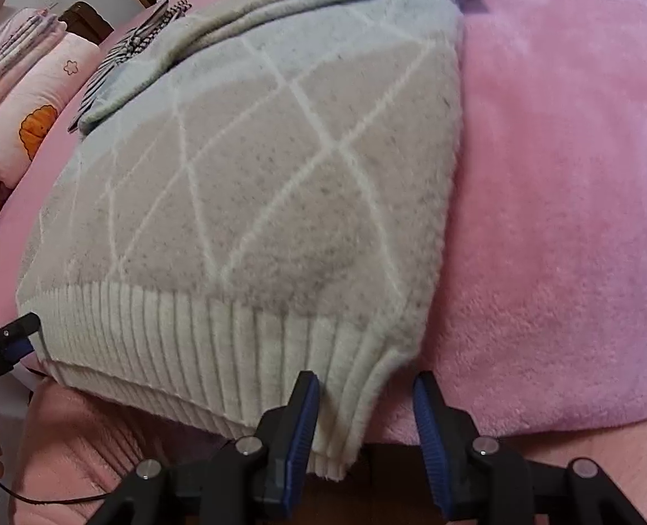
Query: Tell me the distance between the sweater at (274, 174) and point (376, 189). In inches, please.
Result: Approximately 1.8in.
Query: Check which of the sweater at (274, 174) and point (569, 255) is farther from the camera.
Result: The sweater at (274, 174).
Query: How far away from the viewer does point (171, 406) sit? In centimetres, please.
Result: Approximately 17.4cm.
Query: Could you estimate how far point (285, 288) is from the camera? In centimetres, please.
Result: Approximately 12.3cm.
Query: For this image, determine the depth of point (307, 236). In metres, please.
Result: Approximately 0.122m.
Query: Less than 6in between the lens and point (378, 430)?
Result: Yes.
